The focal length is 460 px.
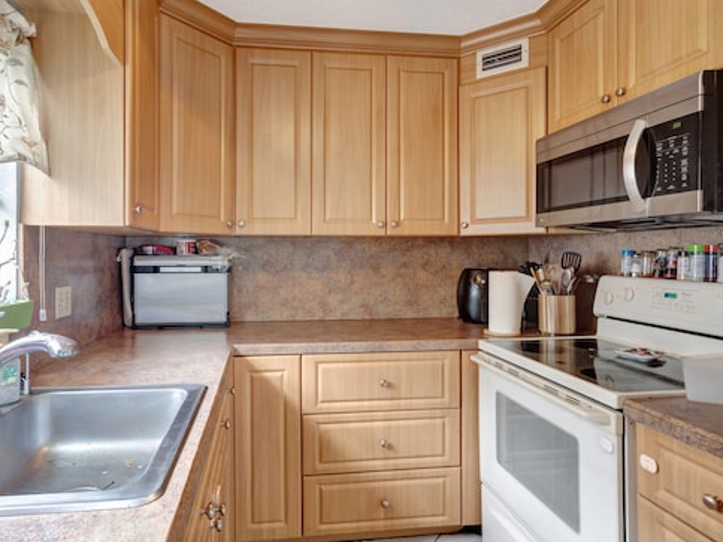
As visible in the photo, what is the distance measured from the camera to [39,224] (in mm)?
1292

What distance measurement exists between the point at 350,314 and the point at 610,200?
1309mm

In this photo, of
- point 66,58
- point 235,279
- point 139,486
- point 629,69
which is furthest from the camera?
point 235,279

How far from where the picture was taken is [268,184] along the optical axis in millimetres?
2027

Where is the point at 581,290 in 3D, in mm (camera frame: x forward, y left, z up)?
(2284, -1019, -88)

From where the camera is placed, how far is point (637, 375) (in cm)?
146

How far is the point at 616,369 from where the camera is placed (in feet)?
5.01

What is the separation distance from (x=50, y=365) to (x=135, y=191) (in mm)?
605

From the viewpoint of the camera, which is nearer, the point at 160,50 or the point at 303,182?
the point at 160,50

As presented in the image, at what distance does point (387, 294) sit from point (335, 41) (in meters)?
1.28

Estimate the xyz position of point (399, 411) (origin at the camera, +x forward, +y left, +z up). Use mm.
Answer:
(1909, -146, -567)

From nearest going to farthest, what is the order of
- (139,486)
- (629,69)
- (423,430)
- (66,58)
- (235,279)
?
(139,486) < (66,58) < (629,69) < (423,430) < (235,279)

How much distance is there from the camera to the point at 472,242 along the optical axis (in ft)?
8.64

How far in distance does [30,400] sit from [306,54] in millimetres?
1718

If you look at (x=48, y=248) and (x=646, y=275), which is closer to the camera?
(x=48, y=248)

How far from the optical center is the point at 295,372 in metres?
1.82

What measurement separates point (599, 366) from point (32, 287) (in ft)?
5.85

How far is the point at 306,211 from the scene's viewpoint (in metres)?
2.07

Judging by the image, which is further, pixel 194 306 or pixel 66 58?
pixel 194 306

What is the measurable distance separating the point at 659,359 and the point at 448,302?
1.11 m

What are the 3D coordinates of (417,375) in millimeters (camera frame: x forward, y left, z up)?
(1915, -219, -422)

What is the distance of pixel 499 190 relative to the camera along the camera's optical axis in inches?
84.8

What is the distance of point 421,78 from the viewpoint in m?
2.17
